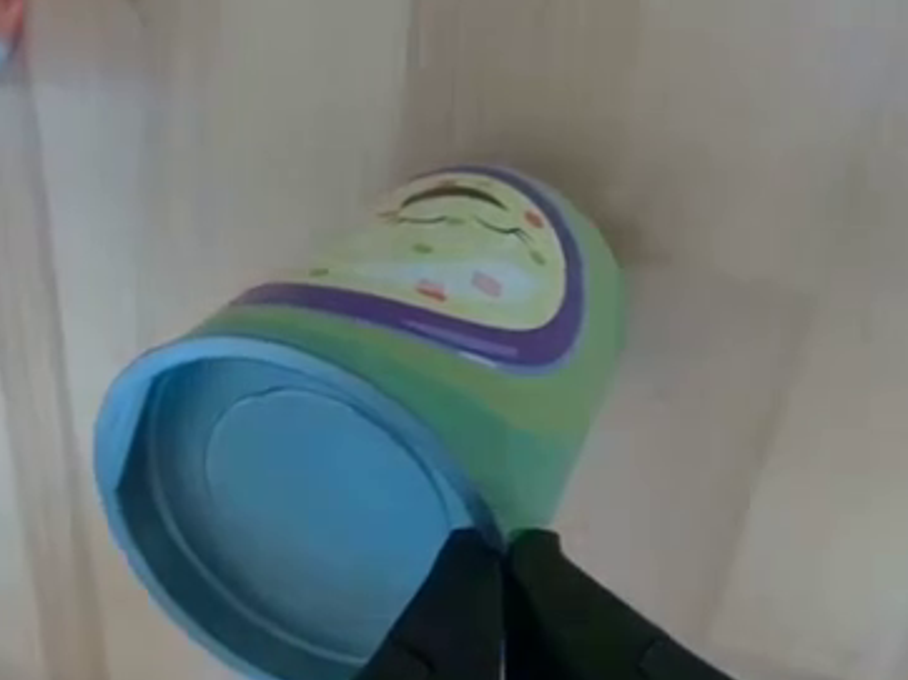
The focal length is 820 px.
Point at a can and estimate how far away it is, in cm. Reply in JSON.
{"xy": [432, 350], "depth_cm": 10.8}
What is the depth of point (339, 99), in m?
0.178
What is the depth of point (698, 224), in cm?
16.9
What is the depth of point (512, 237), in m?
0.134
